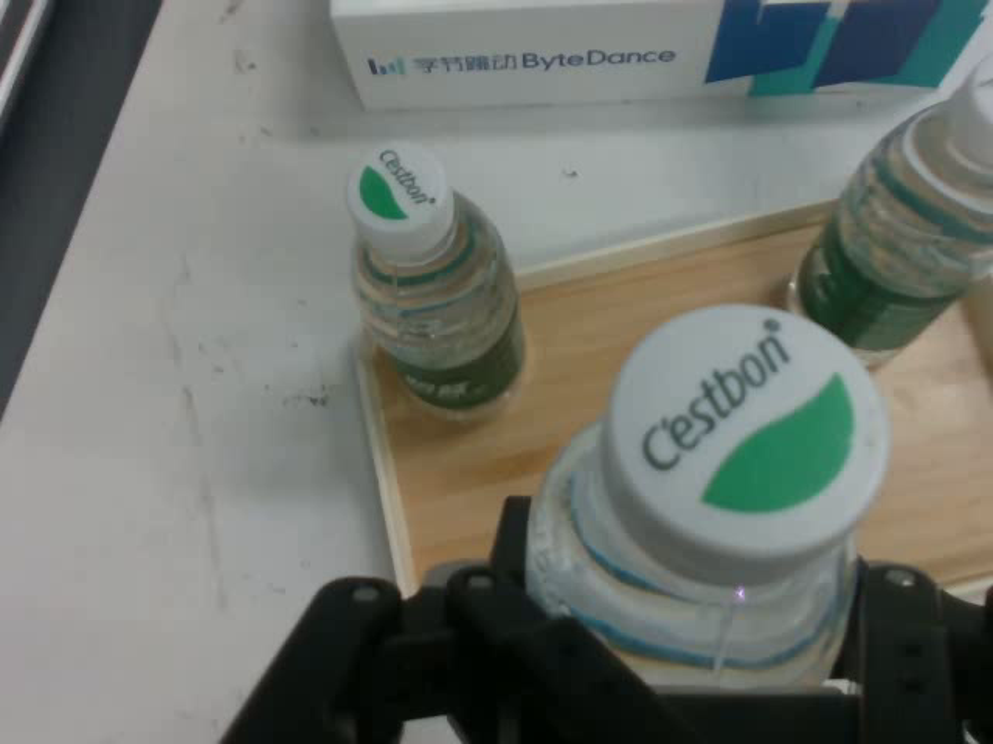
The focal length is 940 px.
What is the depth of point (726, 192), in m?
0.483
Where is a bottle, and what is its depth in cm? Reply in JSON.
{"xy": [432, 278], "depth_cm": 31.2}
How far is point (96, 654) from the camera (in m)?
0.441
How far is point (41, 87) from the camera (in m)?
0.687
